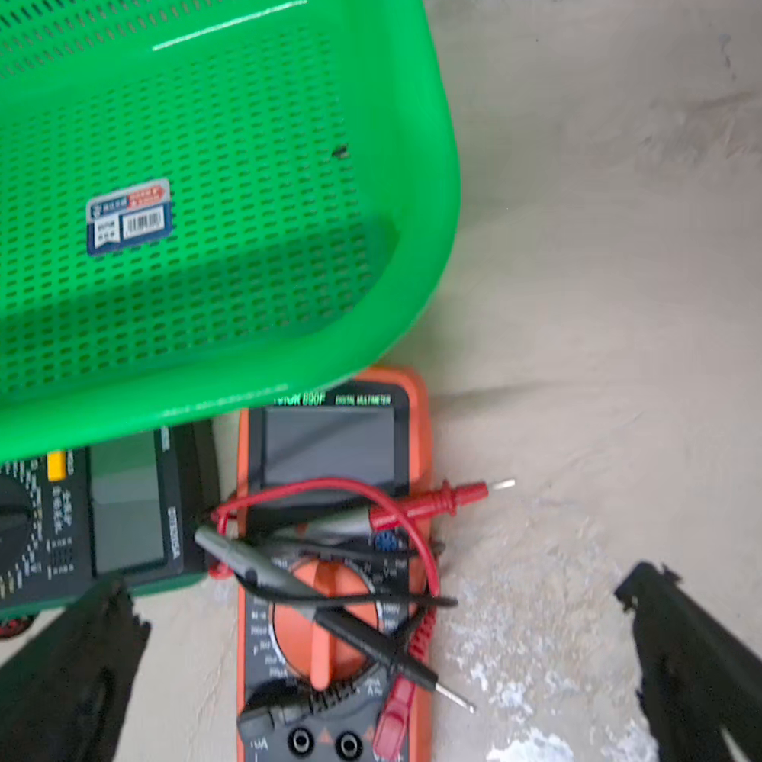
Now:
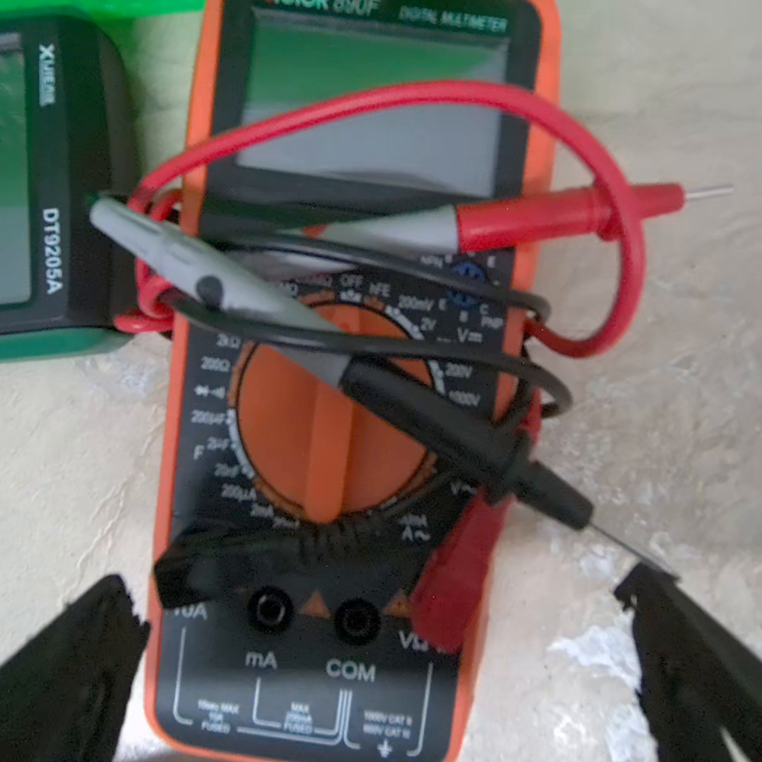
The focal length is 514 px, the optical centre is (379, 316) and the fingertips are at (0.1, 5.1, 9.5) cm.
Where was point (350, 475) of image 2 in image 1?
[333, 662]
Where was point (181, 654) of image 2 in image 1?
out of view
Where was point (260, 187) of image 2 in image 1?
[275, 500]
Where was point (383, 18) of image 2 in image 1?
[327, 404]
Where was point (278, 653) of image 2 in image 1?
out of view
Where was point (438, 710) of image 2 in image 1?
out of view
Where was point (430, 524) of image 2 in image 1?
[381, 684]
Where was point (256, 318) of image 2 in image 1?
[272, 591]
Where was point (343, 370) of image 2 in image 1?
[313, 616]
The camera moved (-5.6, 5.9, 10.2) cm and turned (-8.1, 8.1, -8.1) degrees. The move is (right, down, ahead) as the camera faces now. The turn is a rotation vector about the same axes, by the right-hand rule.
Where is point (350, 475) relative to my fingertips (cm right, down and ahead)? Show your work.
Match in image 1: (333, 662)
Lens distortion: small
With the camera's turn undone = (333, 662) rotated by (8.1, -8.1, 8.1) degrees = (224, 559)
Disparity in x = 224 - 350 = -126 px
Pixels from centre = 224 - 379 = -155 px
Depth = (focal length × move right - pixels from centre × move ahead) / disparity = (514 × (-5.6) - (-155) × 10.2) / (-126) = (-2878.4 - (-1581)) / (-126) = -1297.4 / (-126) = 10.3 cm
Right of the camera ≈ -0.6 cm
Down from the camera ≈ 3.0 cm
From the fingertips = (right, down, depth) - fingertips = (-0.6, 3.0, 10.3) - (0.1, 5.1, 9.5) = (-0.7, -2.1, 0.8) cm
Would closing now pinch that exact spot? no
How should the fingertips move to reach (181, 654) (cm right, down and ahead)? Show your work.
Match in image 1: out of view, so can't triangulate
Depth ≈ 11.1 cm
Right of the camera ≈ -4.3 cm
Down from the camera ≈ 6.8 cm
From the fingertips = (right, down, depth) - fingertips = (-4.3, 6.8, 11.1) - (0.1, 5.1, 9.5) = (-4.4, 1.7, 1.6) cm
Would closing now pinch that exact spot? no
